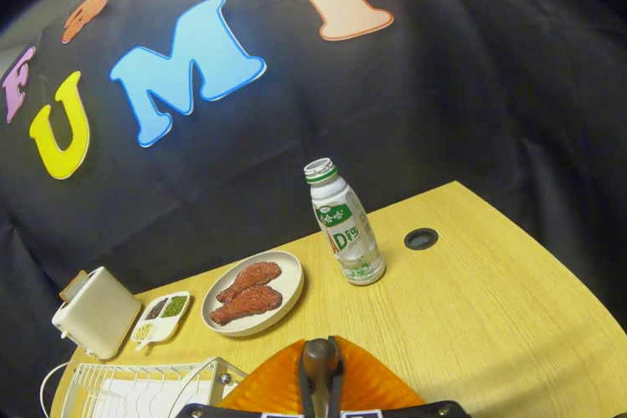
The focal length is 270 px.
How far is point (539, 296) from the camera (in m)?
0.214
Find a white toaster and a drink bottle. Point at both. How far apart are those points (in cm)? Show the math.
White toaster: at (97, 312), depth: about 42.1 cm
Drink bottle: at (346, 222), depth: about 30.3 cm
Difference in the image plane: about 56.8 cm
Depth difference = 42.1 - 30.3 = 11.8 cm
Total distance = sqrt(difference in the image plane^2 + depth difference^2) = sqrt(56.8^2 + 11.8^2) = 58.0 cm
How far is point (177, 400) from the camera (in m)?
0.265
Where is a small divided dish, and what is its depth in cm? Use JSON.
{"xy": [161, 315], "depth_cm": 49.1}
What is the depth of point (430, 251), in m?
0.368
